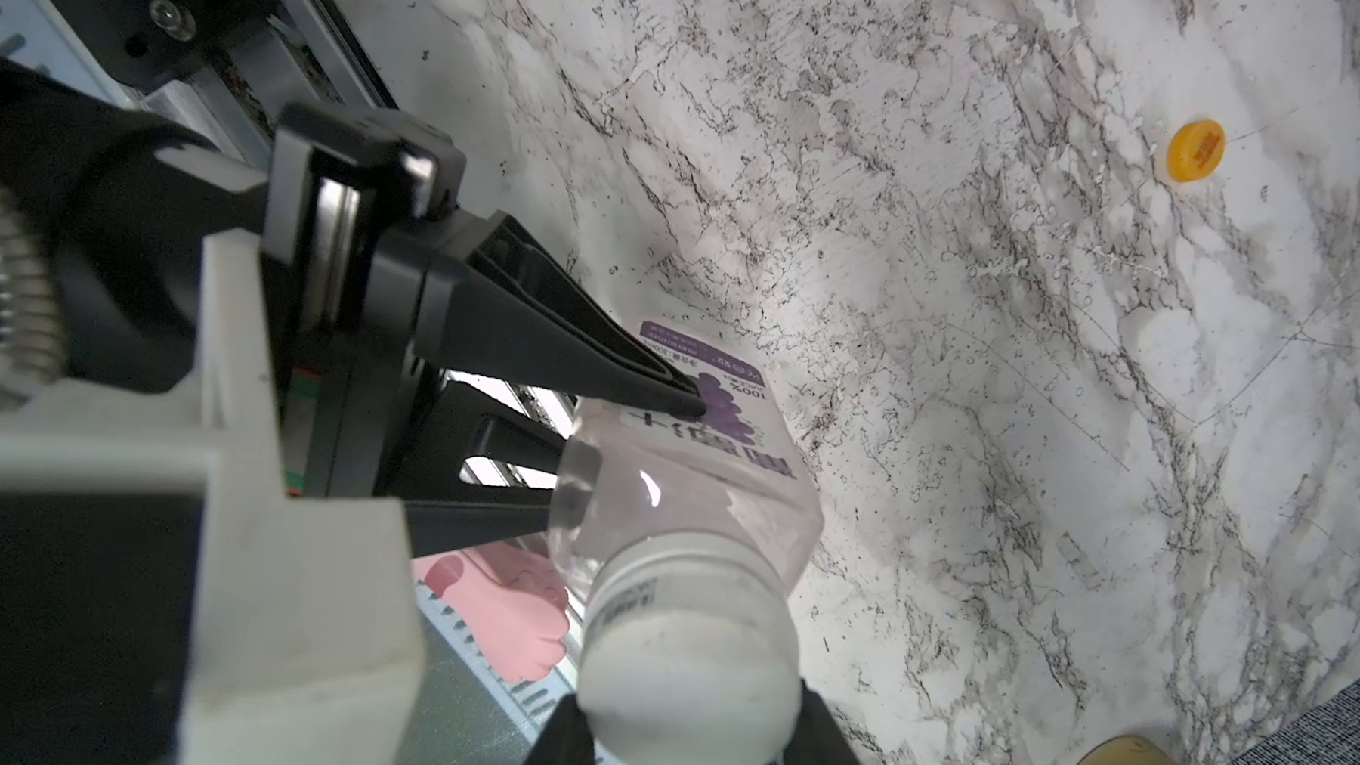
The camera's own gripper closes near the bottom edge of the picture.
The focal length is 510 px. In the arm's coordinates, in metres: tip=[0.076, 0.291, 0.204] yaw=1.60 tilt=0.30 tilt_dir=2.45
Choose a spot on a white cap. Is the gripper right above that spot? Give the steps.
White cap: pixel (685, 673)
Spot straight below the gripper: (635, 445)
Gap right in the picture ≈ -0.005 m (measured in the arm's xy plane; from this camera angle, the point appears right of the landing spot)
Gap up in the picture ≈ 0.020 m (measured in the arm's xy plane; from this camera angle, the point appears below the landing spot)
Picture right, in the arm's axes = (cos(yaw), sin(yaw)) = (cos(1.60), sin(1.60)) = (-0.029, 1.000)
Picture up, in the arm's axes = (-sin(yaw), cos(yaw)) = (-1.000, -0.029)
Move = gap right × picture right + gap up × picture up = -0.005 × (-0.029, 1.000) + 0.020 × (-1.000, -0.029) = (-0.020, -0.006) m
Target = tip + move = (0.076, 0.291) + (-0.020, -0.006) = (0.056, 0.285) m
Distance to move = √((-0.020)² + (-0.006)²) = 0.021 m
Lined up (within 0.02 m)? 0.021 ≥ 0.02, so no
